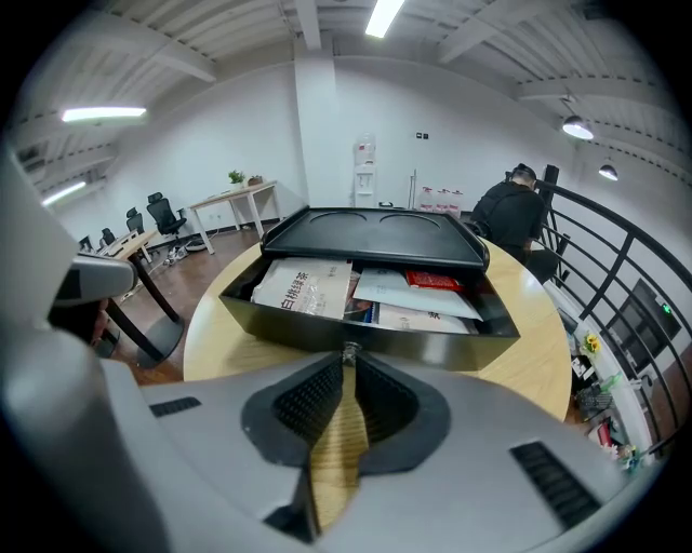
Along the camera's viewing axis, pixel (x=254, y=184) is 2.16 metres out.
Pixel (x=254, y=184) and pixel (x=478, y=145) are 3.75 metres apart.
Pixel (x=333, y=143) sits 1.90 metres from the camera.
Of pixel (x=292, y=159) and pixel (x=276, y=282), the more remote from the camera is pixel (x=292, y=159).
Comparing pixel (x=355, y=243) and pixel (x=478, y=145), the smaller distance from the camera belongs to pixel (x=355, y=243).
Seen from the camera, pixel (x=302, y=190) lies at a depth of 2.41 metres.
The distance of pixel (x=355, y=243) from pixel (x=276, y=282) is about 0.09 metres.
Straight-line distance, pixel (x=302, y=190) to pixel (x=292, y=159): 0.51 metres.
